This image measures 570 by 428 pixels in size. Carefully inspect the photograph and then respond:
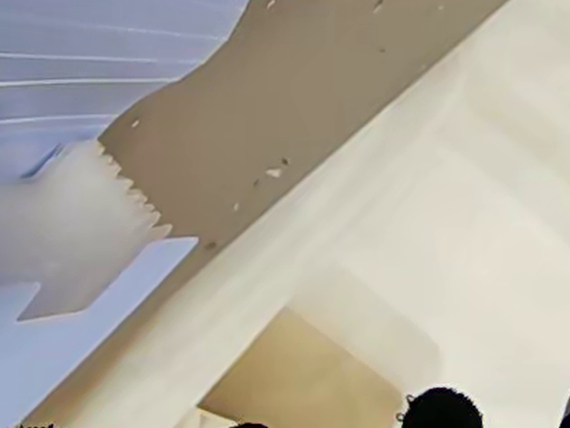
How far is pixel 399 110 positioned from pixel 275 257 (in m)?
0.175

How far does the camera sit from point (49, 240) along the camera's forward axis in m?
0.232

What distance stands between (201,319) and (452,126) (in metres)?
0.271

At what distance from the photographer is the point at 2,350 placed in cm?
23.9

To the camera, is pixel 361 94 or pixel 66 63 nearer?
pixel 66 63

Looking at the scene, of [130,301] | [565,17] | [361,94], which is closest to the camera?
[130,301]

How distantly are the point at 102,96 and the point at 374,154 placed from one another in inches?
16.44

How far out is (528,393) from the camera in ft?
1.829

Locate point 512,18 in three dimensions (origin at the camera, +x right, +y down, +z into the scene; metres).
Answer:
(0.224, -0.192, 0.718)

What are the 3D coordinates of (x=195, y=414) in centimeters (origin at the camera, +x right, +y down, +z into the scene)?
(-5.7, 13.7, 54.4)

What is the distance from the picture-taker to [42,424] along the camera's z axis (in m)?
0.524

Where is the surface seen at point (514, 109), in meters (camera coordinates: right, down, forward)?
(0.212, -0.096, 0.672)

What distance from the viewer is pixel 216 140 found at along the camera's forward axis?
367 millimetres

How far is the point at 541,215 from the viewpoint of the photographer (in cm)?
62.6

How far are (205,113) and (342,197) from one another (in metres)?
0.295

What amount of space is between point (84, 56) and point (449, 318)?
1.409 ft

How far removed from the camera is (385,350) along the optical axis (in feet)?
1.847

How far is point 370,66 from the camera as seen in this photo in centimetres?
48.8

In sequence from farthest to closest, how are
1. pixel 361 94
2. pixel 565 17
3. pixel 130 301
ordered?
pixel 565 17 > pixel 361 94 > pixel 130 301

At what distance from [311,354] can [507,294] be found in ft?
0.542

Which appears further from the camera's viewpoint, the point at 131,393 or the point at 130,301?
the point at 131,393

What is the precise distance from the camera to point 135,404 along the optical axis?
541 mm
